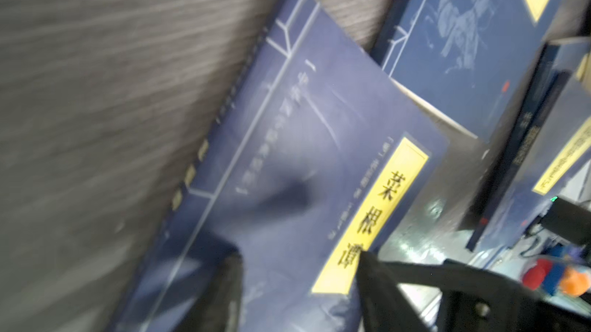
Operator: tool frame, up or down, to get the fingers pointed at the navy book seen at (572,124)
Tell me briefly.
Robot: Go down.
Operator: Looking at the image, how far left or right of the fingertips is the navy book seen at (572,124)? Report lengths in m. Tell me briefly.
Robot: Estimate: 0.289 m right.
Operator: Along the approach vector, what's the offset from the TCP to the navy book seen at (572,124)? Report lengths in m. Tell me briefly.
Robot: 0.168 m along the approach axis.
